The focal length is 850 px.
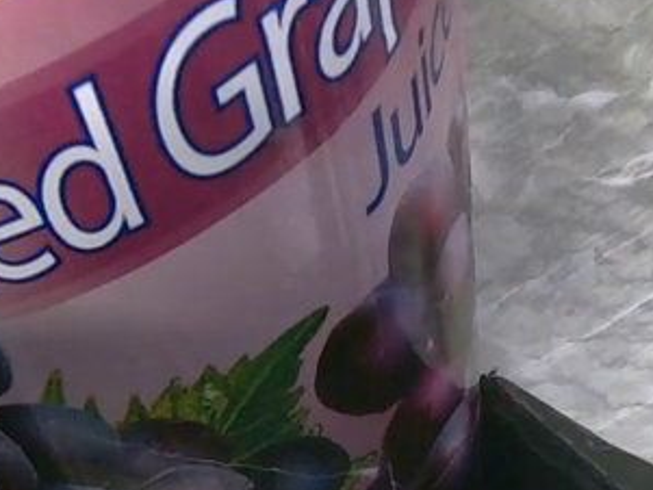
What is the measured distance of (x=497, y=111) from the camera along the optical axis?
0.521ft

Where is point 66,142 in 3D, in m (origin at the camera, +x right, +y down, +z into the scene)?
(-0.020, -0.008, 0.065)

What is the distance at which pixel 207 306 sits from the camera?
0.253ft

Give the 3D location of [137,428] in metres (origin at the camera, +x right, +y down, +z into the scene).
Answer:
(-0.019, 0.018, 0.084)

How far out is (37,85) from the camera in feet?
0.203

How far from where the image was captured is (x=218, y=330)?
0.259 feet

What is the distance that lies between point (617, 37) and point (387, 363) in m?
0.092

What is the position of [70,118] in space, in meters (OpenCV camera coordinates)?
(-0.019, -0.010, 0.064)

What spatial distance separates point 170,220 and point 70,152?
0.40 inches

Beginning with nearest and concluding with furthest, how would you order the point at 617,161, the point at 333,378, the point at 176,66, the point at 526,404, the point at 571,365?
the point at 176,66 < the point at 333,378 < the point at 526,404 < the point at 617,161 < the point at 571,365

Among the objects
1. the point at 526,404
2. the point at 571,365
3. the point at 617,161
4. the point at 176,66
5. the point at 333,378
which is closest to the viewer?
the point at 176,66

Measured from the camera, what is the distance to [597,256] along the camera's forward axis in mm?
184

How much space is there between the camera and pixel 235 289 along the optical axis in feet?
0.253

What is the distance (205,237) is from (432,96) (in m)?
0.026

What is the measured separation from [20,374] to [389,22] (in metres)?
0.047

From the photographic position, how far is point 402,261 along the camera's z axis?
0.087 meters

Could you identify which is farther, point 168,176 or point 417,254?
point 417,254

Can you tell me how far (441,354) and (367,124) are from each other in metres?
0.035

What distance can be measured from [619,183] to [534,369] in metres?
0.051

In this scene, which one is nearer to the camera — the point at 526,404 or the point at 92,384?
the point at 92,384

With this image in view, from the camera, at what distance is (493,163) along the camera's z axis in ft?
0.541

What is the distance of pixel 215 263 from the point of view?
0.246 feet

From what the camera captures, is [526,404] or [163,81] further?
[526,404]
